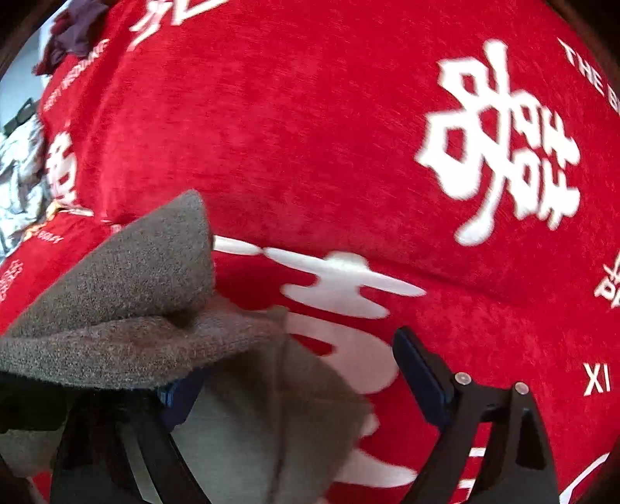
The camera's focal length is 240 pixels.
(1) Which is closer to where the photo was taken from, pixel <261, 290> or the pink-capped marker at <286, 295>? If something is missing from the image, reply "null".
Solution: null
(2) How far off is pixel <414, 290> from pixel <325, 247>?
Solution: The straight-line distance between pixel <325, 247> and pixel <414, 290> is 11 centimetres.
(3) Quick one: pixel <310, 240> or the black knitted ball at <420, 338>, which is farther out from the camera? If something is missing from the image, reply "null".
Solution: null
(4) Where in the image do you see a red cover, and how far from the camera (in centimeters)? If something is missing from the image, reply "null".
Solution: <310, 136>, 17 centimetres
